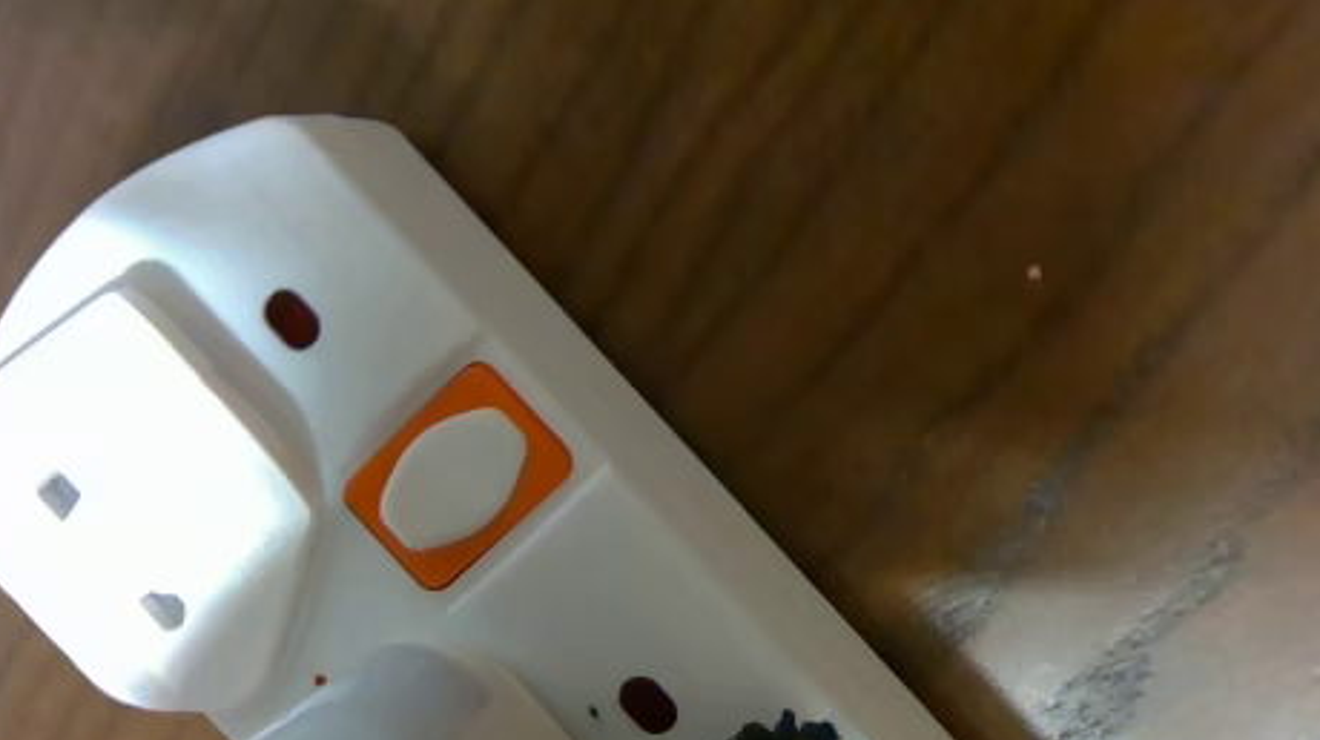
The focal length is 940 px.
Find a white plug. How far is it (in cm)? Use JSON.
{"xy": [136, 506], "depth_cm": 10.5}
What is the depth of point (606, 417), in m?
0.10
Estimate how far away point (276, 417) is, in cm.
9.9
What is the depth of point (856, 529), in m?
0.12
